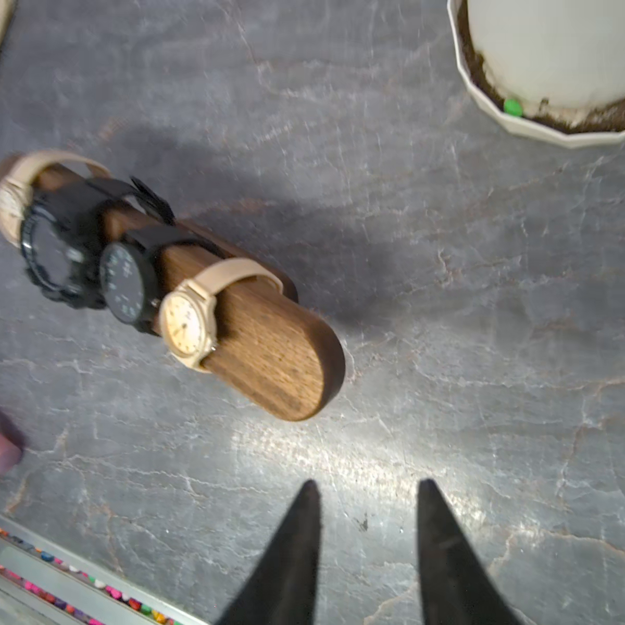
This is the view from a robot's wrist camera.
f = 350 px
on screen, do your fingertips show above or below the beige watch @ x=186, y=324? below
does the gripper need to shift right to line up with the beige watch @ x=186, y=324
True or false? false
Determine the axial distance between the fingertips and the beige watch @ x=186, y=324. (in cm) 7.8 cm
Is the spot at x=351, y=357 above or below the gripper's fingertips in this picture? above
